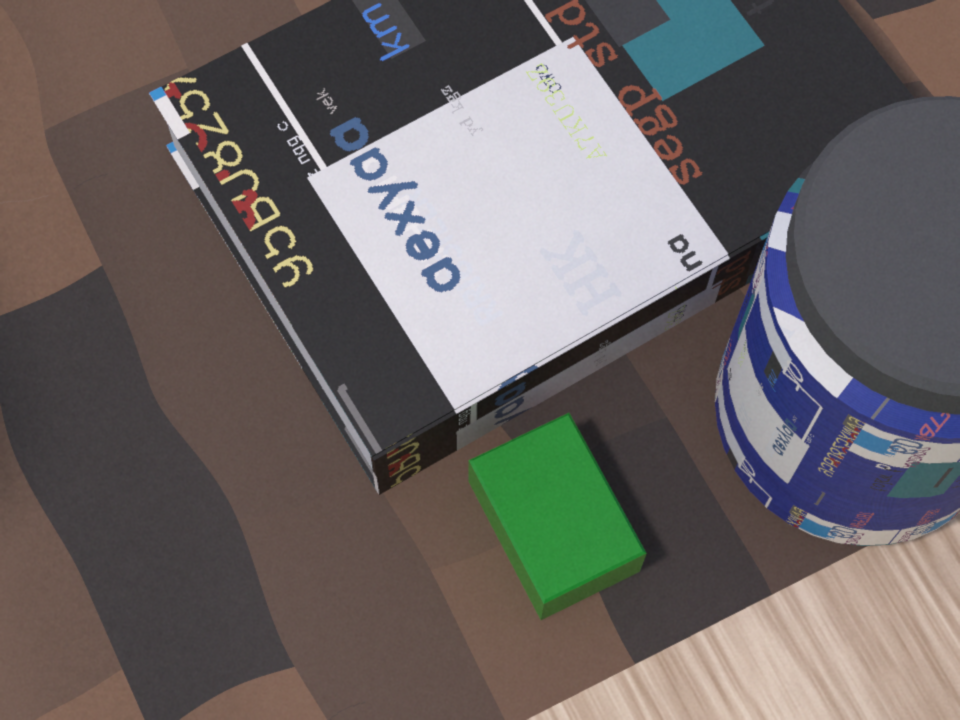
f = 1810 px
In the real scene, the block at (x=555, y=516) and the book at (x=505, y=187) are separated by 0.09 m, point to point.
The camera's distance to the book at (x=505, y=187) comes out to 0.49 m.
Measured in 3D, the distance from the spot at (x=918, y=89) to the spot at (x=653, y=426) is 0.14 m.
The camera's distance to the spot at (x=322, y=459) comes out to 0.50 m.
The depth of the block at (x=555, y=516) is 0.47 m.
The camera sees the spot at (x=918, y=89) at a depth of 0.54 m.
Looking through the camera, the spot at (x=774, y=583) is about 0.49 m away.
The picture puts the spot at (x=14, y=125) at a depth of 0.53 m.
